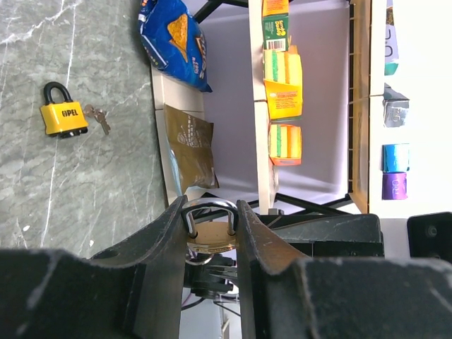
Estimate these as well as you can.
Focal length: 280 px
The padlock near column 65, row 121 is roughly 45 mm across.
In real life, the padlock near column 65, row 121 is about 69 mm long.
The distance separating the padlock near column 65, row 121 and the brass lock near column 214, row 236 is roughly 286 mm.
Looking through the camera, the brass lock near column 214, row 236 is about 150 mm away.
